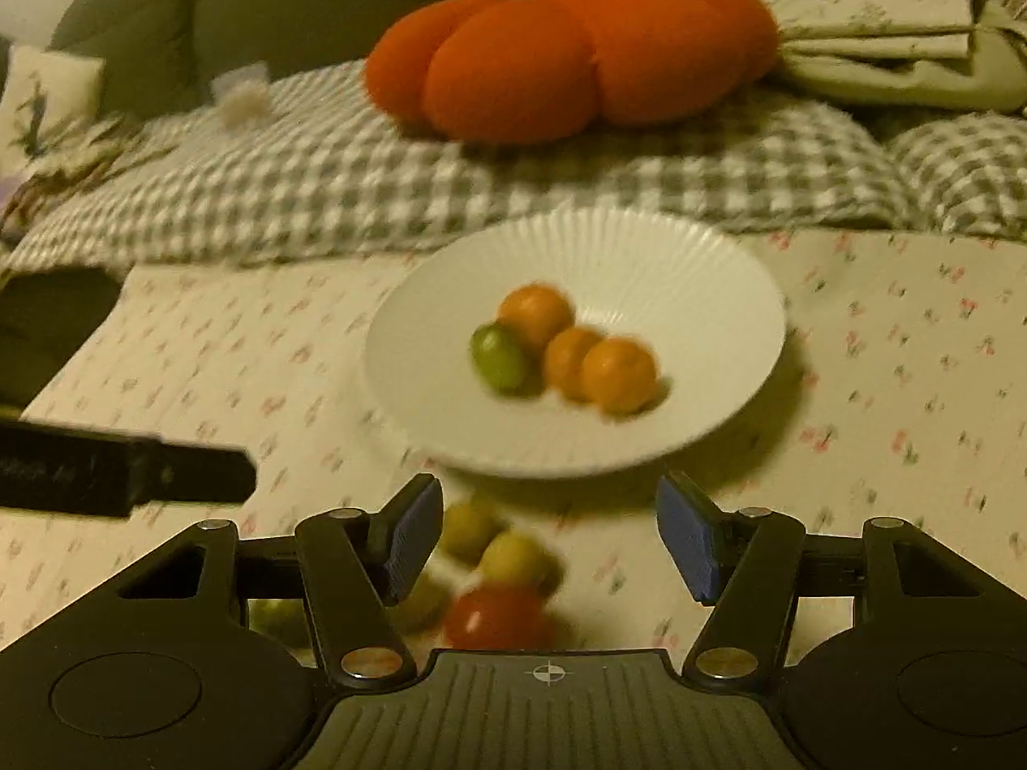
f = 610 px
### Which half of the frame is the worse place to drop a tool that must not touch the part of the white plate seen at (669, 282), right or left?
Right.

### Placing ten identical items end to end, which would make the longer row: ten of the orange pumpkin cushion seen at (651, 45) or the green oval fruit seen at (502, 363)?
The orange pumpkin cushion.

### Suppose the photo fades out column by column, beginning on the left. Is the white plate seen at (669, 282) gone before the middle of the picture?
No.

